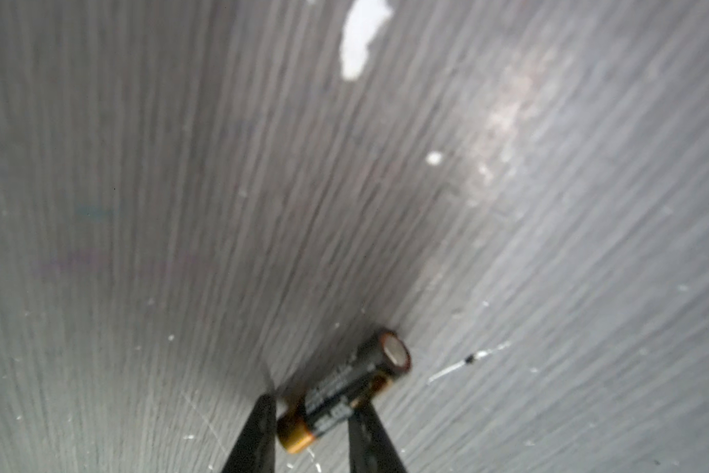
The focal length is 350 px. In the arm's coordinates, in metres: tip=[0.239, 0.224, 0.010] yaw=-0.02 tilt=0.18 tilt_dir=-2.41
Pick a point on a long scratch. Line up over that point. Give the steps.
Long scratch: pixel (180, 392)
Where the gripper would land: (311, 413)
Gap right in the image ≈ -0.038 m
Gap up in the image ≈ -0.001 m
Image right, in the arm's axes = (cos(yaw), sin(yaw)) = (cos(-0.02), sin(-0.02)) = (1.000, -0.020)
Image up, in the arm's axes = (-sin(yaw), cos(yaw)) = (0.020, 1.000)
Move = gap right × image right + gap up × image up = -0.038 × (1.000, -0.020) + (-0.001) × (0.020, 1.000) = (-0.038, 0.000) m
New position = tip + move = (0.239, 0.224) + (-0.038, 0.000) = (0.201, 0.224) m
Distance to move = √((-0.038)² + 0.000²) = 0.038 m
Lined up already (within 0.02 m)? 0.038 ≥ 0.02, so no
